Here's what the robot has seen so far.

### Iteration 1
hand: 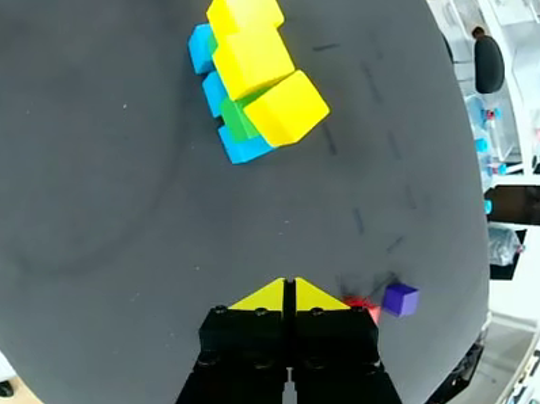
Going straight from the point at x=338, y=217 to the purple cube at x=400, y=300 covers 5.0 inches.
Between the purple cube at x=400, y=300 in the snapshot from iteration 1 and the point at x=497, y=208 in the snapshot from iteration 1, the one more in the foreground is the purple cube at x=400, y=300 in the snapshot from iteration 1.

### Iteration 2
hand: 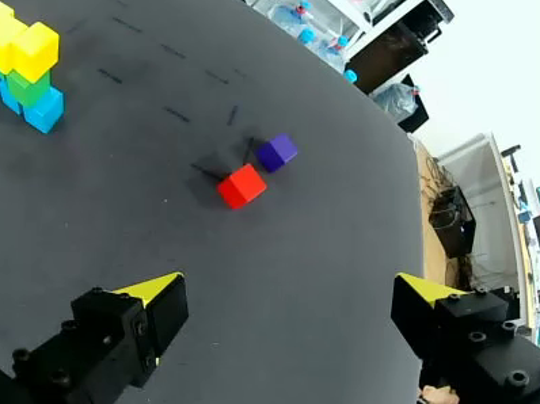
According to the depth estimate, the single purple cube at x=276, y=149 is 12.1 inches from the camera.
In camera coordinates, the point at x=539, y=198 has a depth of 75.6 inches.
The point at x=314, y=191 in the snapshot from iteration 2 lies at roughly 14.4 inches from the camera.
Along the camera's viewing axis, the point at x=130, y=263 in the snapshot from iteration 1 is 7.8 inches out.

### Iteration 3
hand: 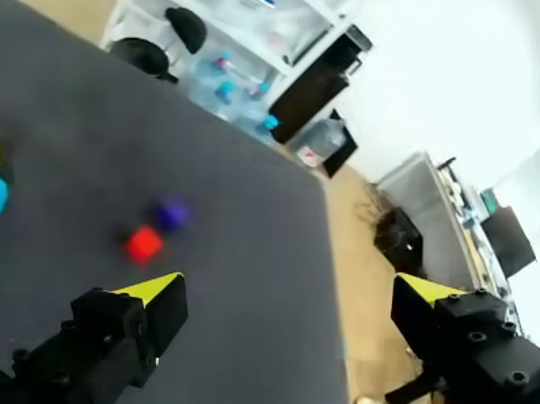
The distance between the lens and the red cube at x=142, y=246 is 12.6 inches.
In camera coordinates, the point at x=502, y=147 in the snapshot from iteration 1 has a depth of 47.0 inches.
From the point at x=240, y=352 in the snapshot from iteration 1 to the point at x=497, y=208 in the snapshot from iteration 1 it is 78.6 inches.
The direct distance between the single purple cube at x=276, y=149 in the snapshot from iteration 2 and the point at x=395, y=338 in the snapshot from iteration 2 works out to 12.5 inches.
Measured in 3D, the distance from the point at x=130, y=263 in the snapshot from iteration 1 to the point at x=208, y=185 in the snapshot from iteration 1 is 3.4 inches.
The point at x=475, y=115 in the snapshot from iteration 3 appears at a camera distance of 78.8 inches.
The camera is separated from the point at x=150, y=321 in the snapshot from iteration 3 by 3.1 inches.
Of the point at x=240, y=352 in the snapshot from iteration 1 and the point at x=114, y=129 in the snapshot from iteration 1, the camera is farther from the point at x=114, y=129 in the snapshot from iteration 1.
